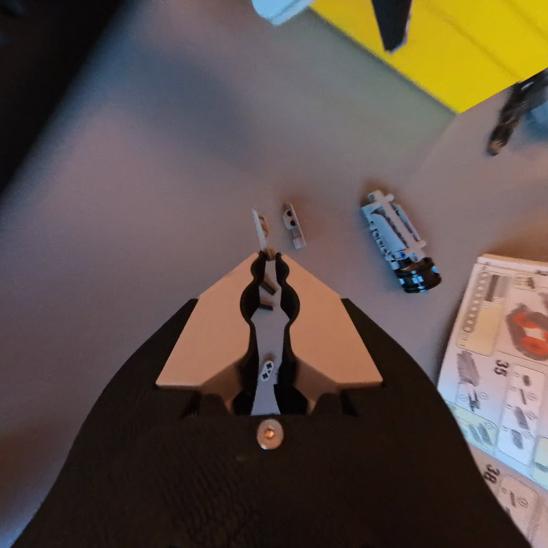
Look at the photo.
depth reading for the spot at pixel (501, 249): 25.7 cm
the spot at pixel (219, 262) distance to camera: 17.4 cm
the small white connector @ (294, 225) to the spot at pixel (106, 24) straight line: 18.5 cm
